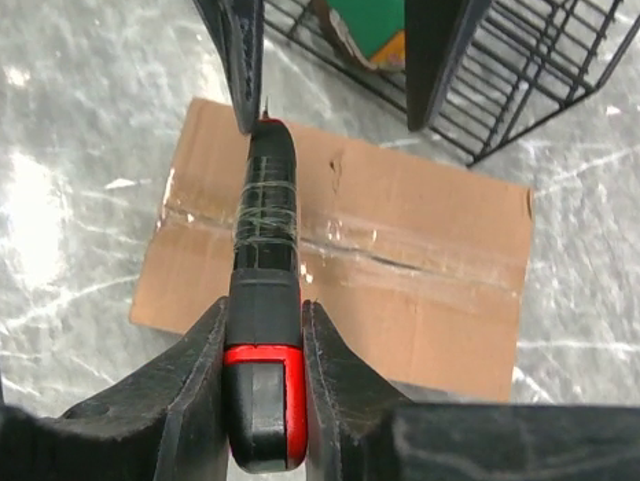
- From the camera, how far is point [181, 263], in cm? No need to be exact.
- Maybe 35 cm.
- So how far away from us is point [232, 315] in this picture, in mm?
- Roughly 130 mm from the viewpoint.
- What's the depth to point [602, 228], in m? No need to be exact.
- That's 0.55 m.
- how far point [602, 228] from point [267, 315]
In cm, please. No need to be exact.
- I get 52 cm.
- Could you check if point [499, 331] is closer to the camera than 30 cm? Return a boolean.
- false
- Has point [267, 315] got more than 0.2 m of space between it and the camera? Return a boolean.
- false
